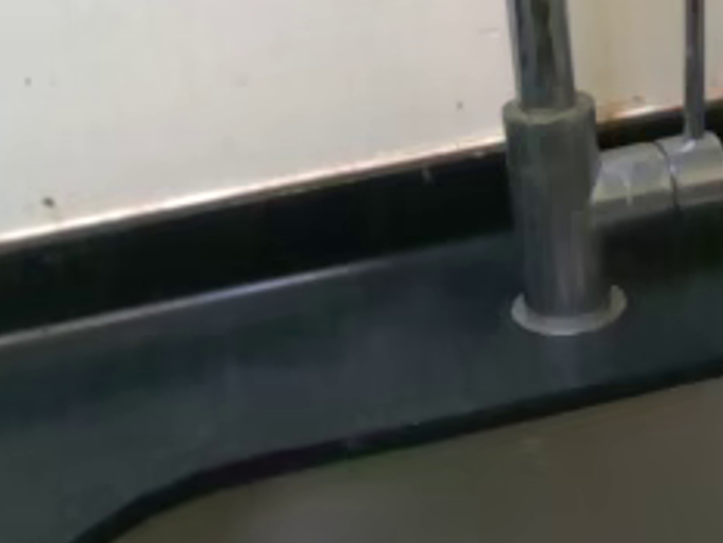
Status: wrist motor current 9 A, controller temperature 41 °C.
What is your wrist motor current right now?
My wrist motor current is 9 A.
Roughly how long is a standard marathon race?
A standard marathon is about 42.2 kilometres long.
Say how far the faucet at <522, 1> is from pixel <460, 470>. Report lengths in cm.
14.0 cm.
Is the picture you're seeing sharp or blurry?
It is rather blurry, with soft edges and little fine detail.
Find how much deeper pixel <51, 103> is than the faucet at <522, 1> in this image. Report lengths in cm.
7.0 cm.
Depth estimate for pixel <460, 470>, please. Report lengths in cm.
29.9 cm.
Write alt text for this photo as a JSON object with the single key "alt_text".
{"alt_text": "Base of a metal faucet mounted on a dark countertop in front of a pale wall"}
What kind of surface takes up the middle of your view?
A dark, smooth countertop
